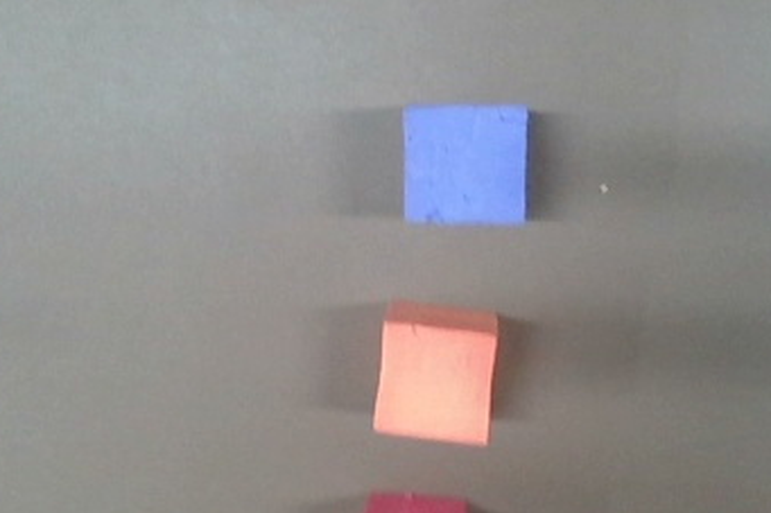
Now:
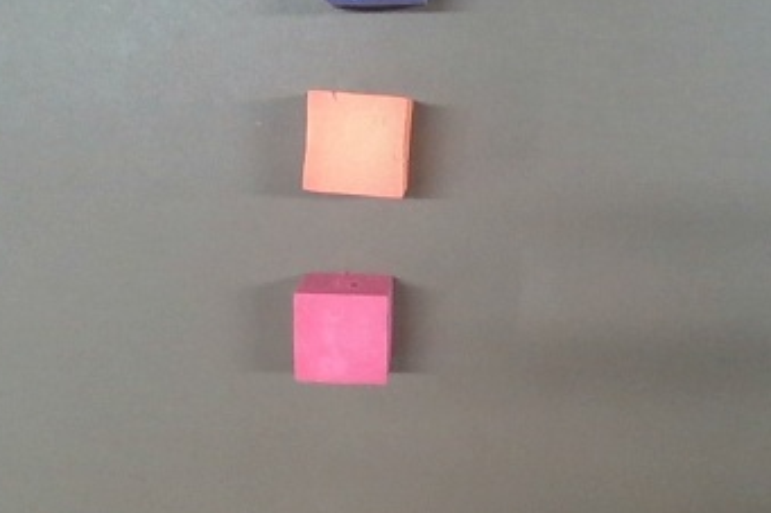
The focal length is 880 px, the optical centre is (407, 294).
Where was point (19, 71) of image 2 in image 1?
[63, 263]
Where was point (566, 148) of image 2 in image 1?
[669, 372]
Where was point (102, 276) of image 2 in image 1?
[145, 484]
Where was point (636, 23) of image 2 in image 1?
[757, 241]
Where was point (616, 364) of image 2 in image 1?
out of view
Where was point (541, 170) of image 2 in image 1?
[640, 395]
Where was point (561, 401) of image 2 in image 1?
out of view
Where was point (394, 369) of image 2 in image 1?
out of view
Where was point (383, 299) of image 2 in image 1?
out of view
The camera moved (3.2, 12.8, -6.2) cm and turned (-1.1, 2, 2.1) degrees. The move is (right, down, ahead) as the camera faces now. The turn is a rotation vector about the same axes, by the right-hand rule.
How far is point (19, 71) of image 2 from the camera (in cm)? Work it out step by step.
Same point in image 1: (63, 263)
Lens distortion: small
Corrected for the turn = (63, 263) rotated by (1.1, -2, -2.1) degrees = (26, 259)
Disparity in y = 259 - 71 = 188 px
Pixels from centre = 259 - 294 = -35 px
Depth = (focal length * move down - pixels from centre * move ahead) / disparity = (880 * 12.8 - (-35) * (-6.2)) / 188 = (11264 - 217) / 188 = 11047 / 188 = 58.8 cm
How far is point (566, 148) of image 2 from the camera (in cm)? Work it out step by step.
Same point in image 1: (669, 372)
Lens distortion: small
Corrected for the turn = (669, 372) rotated by (1.1, -2, -2.1) degrees = (638, 345)
Disparity in y = 345 - 148 = 197 px
Pixels from centre = 345 - 294 = 51 px
Depth = (focal length * move down - pixels from centre * move ahead) / disparity = (880 * 12.8 - 51 * (-6.2)) / 197 = (11264 - (-316.2)) / 197 = 11580.2 / 197 = 58.8 cm
